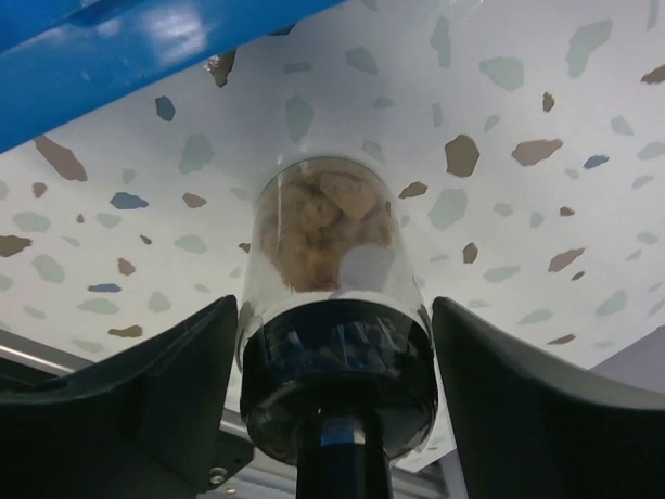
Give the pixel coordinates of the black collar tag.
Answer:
Not found.
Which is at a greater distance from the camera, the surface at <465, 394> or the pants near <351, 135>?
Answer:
No pants in view.
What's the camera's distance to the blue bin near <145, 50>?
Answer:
About 54mm.
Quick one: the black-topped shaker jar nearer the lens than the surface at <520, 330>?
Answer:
Yes.
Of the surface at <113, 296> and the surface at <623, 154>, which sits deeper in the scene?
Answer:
The surface at <113, 296>.
